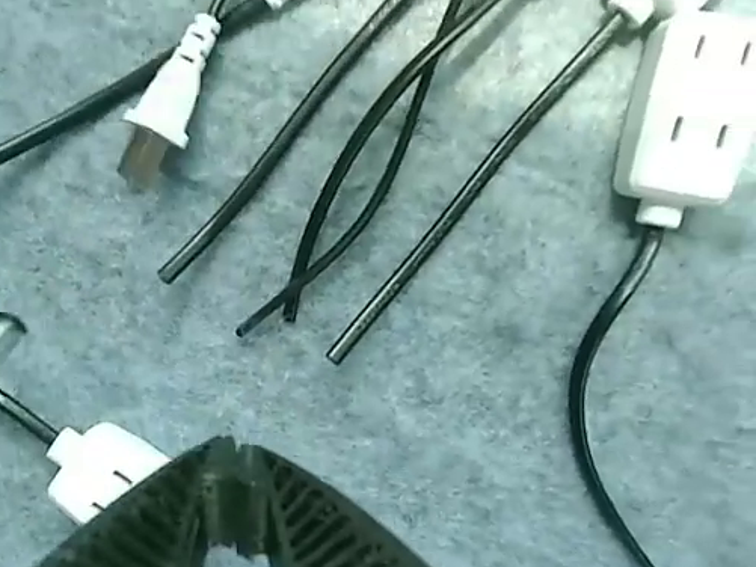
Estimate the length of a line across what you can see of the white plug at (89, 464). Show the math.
Physical span ≈ 3.1 cm
Edges: (49, 494), (131, 433)
Span in pixels = √((131 − 49)² + (494 − 433)²) = 102 px
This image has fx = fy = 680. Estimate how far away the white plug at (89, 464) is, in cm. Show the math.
Depth = focal length × physical span ÷ span in pixels = 680 × 3.1 ÷ 102 = 20.7 cm
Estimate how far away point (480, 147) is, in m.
0.21
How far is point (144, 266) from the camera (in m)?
0.22
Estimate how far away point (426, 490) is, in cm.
22.6
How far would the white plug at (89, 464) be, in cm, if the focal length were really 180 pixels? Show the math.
Depth = focal length × physical span ÷ span in pixels = 180 × 3.1 ÷ 102 = 5.5 cm
